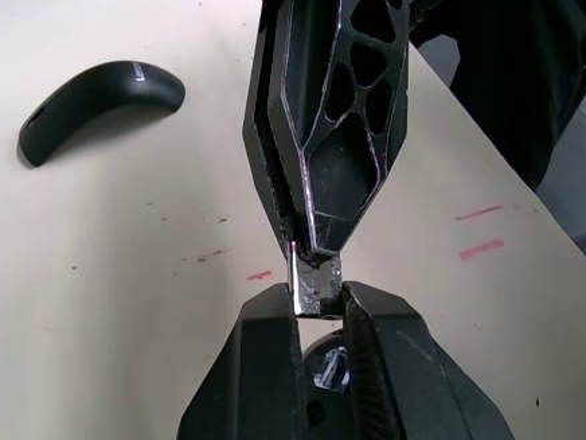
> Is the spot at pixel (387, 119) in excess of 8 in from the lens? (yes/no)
no
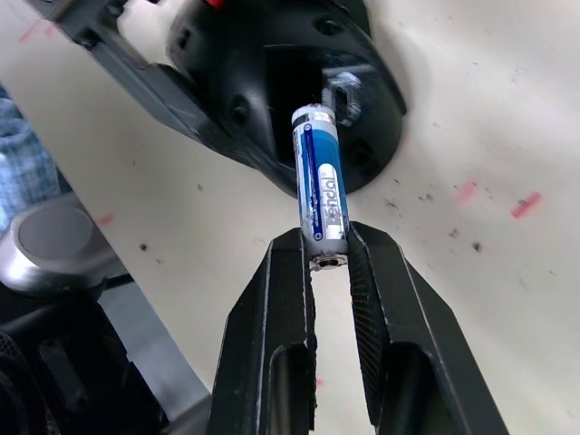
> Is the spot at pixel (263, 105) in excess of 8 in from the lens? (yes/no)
no
